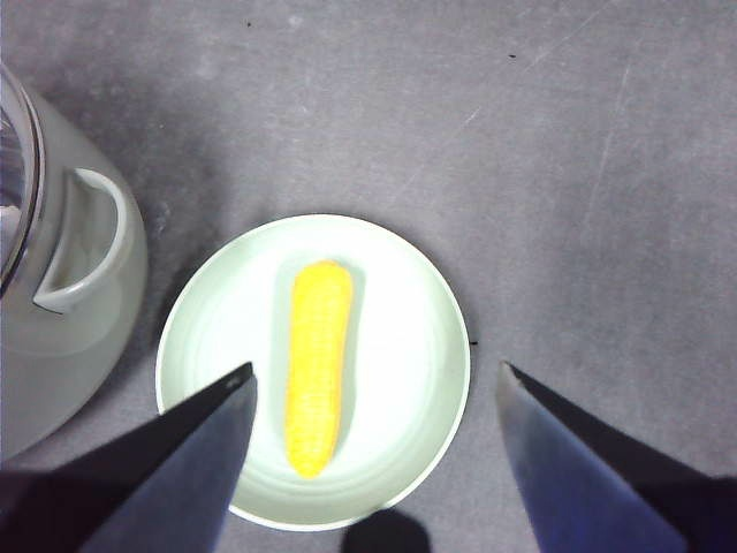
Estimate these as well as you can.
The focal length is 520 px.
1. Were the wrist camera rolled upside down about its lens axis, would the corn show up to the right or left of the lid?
left
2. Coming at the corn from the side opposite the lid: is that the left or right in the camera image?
right
